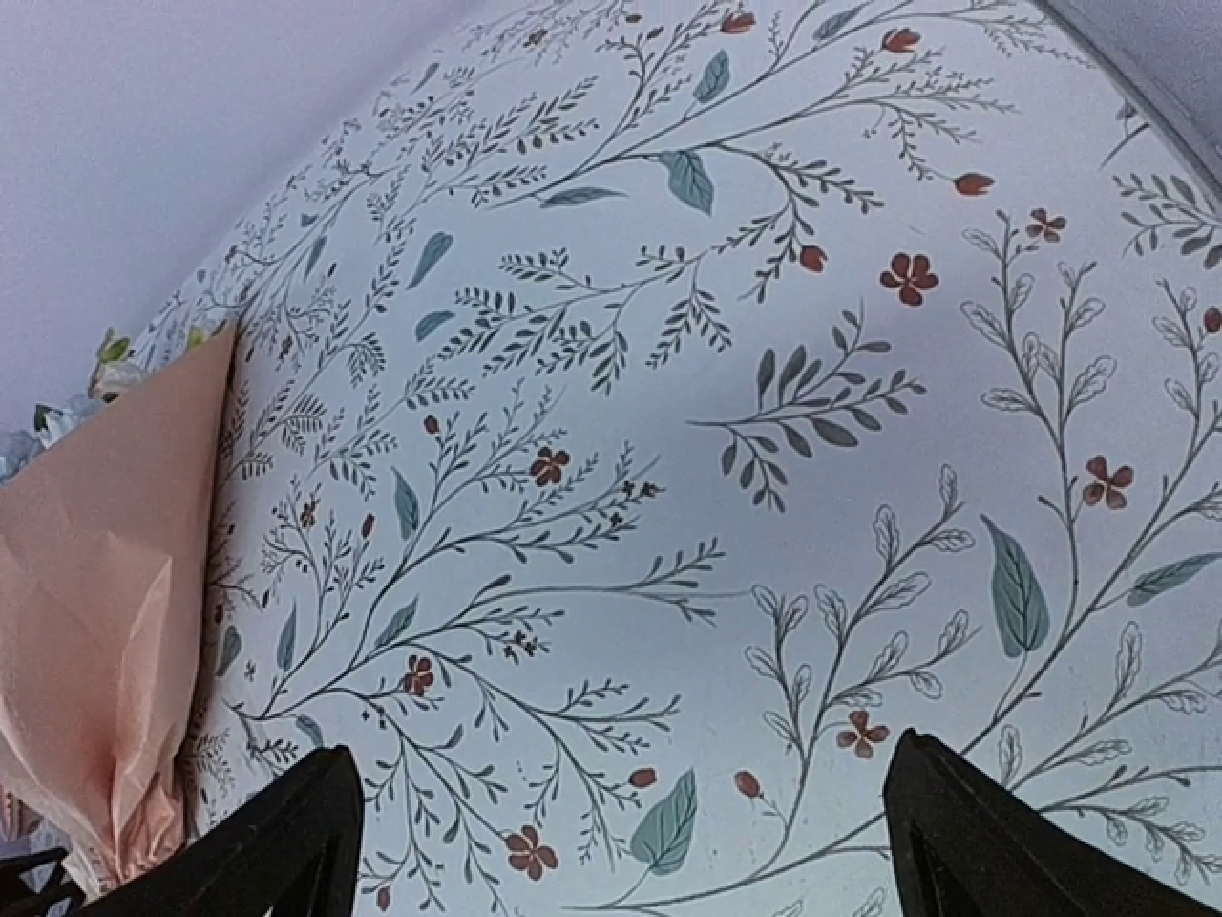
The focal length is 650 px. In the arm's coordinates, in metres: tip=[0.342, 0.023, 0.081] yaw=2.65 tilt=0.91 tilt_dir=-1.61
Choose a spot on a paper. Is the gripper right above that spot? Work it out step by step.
Paper: pixel (104, 520)
Going straight down, the gripper lands at: (765, 740)
Offset right in the image ≈ -0.268 m
Offset up in the image ≈ 0.075 m
Image right, in the arm's axes = (cos(yaw), sin(yaw)) = (cos(2.65), sin(2.65)) = (-0.882, 0.472)
Image up, in the arm's axes = (-sin(yaw), cos(yaw)) = (-0.472, -0.882)
Move = offset right × image right + offset up × image up = -0.268 × (-0.882, 0.472) + 0.075 × (-0.472, -0.882) = (0.201, -0.193) m
Goal = tip + move = (0.342, 0.023) + (0.201, -0.193) = (0.543, -0.170) m
Length of the move = √(0.201² + (-0.193)²) = 0.279 m
Lined up (within 0.02 m)? 0.279 ≥ 0.02, so no
